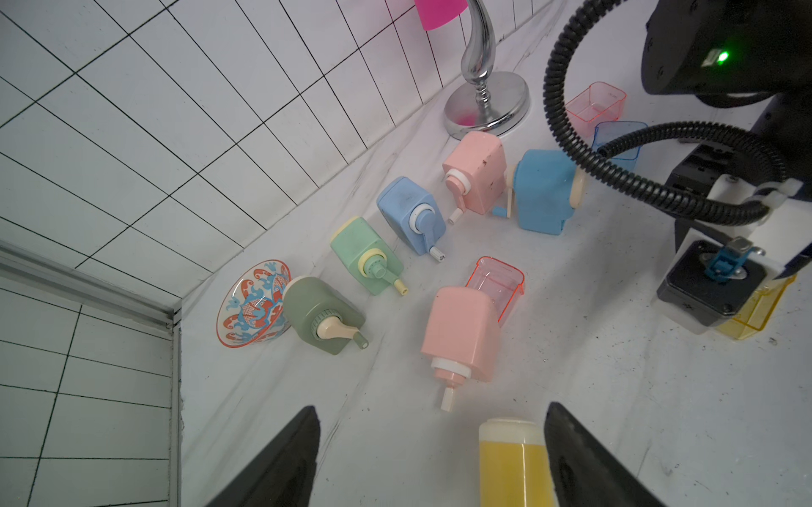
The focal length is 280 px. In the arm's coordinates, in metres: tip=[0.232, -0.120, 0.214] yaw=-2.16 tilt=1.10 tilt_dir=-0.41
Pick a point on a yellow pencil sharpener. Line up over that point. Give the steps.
Yellow pencil sharpener: at (514, 466)
Where the gripper would land: (480, 439)
Gap right in the image: about 0.020 m
Gap up in the image: about -0.013 m
Image right, in the arm's axes = (cos(yaw), sin(yaw)) = (cos(-2.16), sin(-2.16)) = (-0.556, -0.831)
Image up, in the arm's axes = (-sin(yaw), cos(yaw)) = (0.831, -0.556)
Move = gap right * image right + gap up * image up = 0.020 * (-0.556, -0.831) + (-0.013) * (0.831, -0.556) = (-0.022, -0.009) m
New position = tip + move = (0.232, -0.120) + (-0.022, -0.009) = (0.210, -0.129) m
Length of the move = sqrt((-0.022)^2 + (-0.009)^2) = 0.024 m
Lined up to begin with (within 0.02 m)? 0.024 >= 0.02, so no
